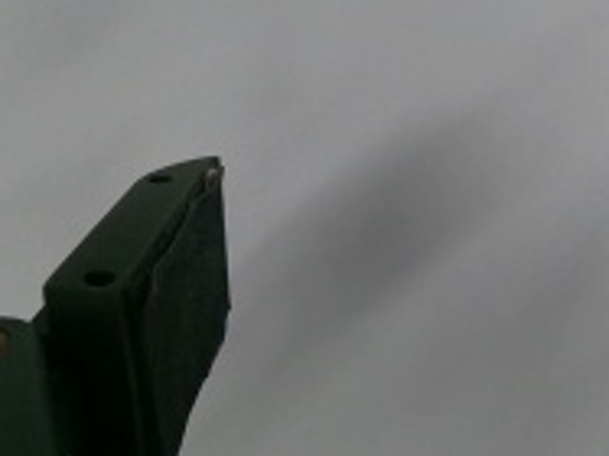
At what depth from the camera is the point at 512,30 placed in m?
0.130

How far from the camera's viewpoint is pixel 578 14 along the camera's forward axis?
128 mm

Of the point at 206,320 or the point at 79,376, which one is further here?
the point at 206,320

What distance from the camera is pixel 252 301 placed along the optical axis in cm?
14.4

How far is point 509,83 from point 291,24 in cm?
4.3

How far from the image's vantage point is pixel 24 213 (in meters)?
0.143

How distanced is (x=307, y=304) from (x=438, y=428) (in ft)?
0.127

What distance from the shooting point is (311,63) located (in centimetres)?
13.4

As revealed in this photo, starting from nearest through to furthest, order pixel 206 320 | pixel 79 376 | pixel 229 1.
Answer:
1. pixel 79 376
2. pixel 206 320
3. pixel 229 1

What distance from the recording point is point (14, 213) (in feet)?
0.470

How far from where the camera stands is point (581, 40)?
129 millimetres

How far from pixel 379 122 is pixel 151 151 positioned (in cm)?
4.4

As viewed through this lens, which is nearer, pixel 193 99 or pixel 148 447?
pixel 148 447

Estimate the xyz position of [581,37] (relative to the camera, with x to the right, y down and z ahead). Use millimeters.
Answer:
(53, -37, 129)

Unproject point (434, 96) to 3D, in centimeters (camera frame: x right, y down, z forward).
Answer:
(2.5, -2.5, 13.3)

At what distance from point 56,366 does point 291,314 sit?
73 mm

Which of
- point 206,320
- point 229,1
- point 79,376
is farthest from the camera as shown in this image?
point 229,1

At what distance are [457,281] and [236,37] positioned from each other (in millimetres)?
64

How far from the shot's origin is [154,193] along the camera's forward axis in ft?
0.312

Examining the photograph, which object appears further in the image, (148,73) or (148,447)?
(148,73)

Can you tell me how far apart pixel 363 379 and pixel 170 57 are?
0.244 feet

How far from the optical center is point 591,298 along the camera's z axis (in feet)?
0.460

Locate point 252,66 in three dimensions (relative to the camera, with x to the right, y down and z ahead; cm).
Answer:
(-0.9, -3.0, 13.4)
